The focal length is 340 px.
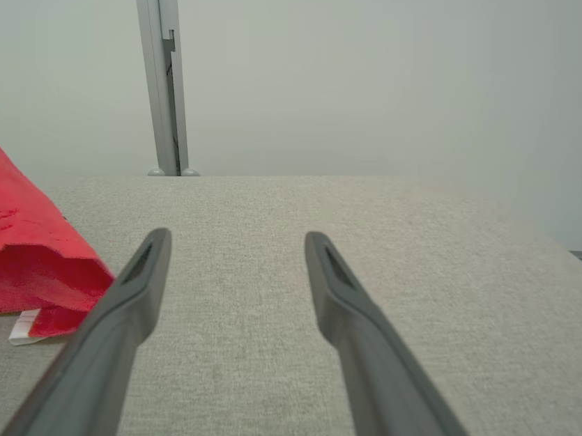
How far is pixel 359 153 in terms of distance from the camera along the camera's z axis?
72.1cm

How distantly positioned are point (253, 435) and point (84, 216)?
9.81 inches

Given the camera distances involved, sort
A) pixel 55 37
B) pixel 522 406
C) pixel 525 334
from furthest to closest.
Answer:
pixel 55 37 > pixel 525 334 > pixel 522 406

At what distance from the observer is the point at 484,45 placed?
2.097 ft

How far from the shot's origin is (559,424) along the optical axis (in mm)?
184

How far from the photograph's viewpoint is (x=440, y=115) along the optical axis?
2.293 feet

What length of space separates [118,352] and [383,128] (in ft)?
2.297

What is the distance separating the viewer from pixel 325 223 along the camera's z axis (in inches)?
12.73

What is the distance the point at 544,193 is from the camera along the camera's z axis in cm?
81.0

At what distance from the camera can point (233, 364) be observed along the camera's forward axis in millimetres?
187

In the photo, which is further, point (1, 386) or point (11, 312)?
point (11, 312)

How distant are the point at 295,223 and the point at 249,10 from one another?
438 millimetres

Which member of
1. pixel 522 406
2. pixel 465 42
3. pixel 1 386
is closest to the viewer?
pixel 1 386

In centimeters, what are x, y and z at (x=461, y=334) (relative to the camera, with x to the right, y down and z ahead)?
(10.7, 7.4, 22.8)

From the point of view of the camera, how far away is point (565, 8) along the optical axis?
2.031 ft

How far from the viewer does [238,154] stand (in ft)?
2.276

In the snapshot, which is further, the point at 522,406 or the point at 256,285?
the point at 256,285

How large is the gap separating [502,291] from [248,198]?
232 mm

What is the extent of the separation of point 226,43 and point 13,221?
53.9 cm

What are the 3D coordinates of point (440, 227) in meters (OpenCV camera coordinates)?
(0.138, 0.009, 0.340)

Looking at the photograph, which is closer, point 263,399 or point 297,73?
point 263,399

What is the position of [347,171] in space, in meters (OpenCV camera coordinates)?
(0.116, -0.097, 0.738)

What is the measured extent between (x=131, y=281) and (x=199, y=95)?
612 millimetres
